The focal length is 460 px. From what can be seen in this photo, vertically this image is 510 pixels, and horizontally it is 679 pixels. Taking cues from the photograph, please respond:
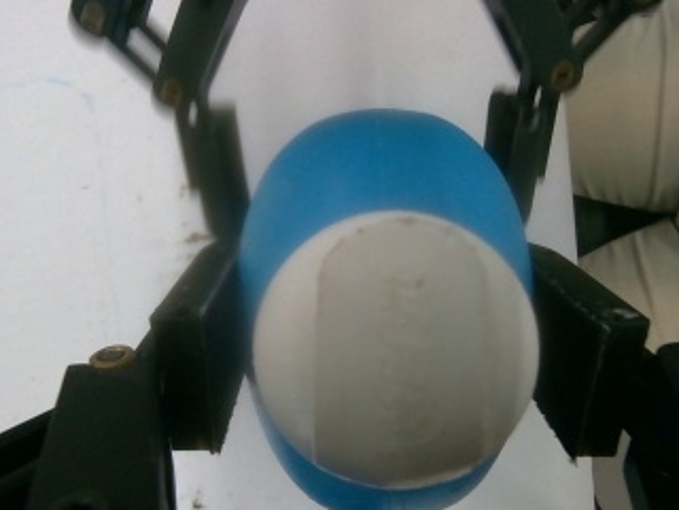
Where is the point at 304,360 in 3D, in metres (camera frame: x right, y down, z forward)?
(-0.006, 0.016, 0.072)

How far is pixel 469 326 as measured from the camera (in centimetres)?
7.1

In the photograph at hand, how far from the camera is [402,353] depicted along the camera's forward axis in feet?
0.232

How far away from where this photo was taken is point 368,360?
0.071 m

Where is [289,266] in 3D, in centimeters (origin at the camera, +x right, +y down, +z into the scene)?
(-0.8, 0.2, 7.3)

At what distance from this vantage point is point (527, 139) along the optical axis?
0.121m

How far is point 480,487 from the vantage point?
0.295 m

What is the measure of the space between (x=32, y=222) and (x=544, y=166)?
324mm

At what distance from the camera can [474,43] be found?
284mm

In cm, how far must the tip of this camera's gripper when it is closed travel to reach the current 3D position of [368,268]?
4.4

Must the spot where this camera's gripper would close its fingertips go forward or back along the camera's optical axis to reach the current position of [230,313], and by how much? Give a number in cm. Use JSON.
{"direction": "back", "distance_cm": 2.9}

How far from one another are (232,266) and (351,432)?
1.50 inches

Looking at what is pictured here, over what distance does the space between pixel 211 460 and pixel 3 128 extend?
267 mm

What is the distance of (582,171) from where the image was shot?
444 mm

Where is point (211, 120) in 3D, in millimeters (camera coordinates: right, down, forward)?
(-33, -35, 118)

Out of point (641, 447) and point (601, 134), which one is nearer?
point (641, 447)

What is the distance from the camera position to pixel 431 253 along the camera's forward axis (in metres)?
0.070

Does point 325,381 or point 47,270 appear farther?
point 47,270

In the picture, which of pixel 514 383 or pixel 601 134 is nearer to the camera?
pixel 514 383

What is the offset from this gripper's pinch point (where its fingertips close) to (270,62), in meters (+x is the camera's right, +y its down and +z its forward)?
(-0.051, -0.131, 0.180)

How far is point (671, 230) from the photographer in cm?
44.8

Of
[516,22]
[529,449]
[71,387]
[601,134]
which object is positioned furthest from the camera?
[601,134]

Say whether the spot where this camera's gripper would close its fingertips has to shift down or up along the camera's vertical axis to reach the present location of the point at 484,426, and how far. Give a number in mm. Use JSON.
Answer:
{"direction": "down", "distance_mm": 19}

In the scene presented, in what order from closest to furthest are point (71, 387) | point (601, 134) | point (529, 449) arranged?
point (71, 387) < point (529, 449) < point (601, 134)

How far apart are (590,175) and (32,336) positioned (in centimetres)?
49.0

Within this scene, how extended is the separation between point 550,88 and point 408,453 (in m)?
0.094

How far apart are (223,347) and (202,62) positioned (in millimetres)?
73
